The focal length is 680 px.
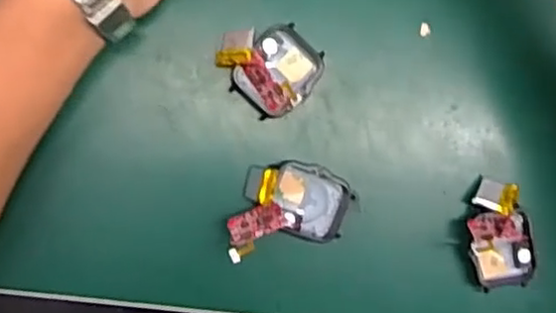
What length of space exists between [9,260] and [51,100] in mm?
92

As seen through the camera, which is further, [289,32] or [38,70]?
[289,32]

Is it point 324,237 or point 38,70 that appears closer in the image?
point 38,70

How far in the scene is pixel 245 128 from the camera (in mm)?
368

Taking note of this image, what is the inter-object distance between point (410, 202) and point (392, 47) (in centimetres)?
8.9

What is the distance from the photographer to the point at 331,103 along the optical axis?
376 millimetres

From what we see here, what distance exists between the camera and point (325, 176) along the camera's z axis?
1.224ft

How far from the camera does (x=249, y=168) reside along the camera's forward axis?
369 mm

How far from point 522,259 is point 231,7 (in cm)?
21.5

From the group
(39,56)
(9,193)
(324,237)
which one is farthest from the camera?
(324,237)

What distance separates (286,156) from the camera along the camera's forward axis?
0.372 meters

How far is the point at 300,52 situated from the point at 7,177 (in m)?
0.164

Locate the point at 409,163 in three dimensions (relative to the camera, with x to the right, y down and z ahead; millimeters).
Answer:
(74, 4, 382)

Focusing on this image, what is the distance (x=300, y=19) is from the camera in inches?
14.70

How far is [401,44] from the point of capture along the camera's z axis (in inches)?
14.96

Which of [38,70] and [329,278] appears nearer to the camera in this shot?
[38,70]

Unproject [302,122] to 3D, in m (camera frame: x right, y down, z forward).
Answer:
(0.013, -0.019, 0.374)

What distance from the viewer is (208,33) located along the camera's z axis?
0.364 meters

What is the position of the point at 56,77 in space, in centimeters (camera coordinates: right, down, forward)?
(-10.0, -3.6, 30.5)

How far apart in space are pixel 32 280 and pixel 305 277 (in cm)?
14.5

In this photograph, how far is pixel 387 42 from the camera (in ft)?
1.245

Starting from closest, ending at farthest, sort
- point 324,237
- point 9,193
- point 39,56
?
point 39,56 → point 9,193 → point 324,237

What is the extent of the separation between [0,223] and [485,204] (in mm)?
258
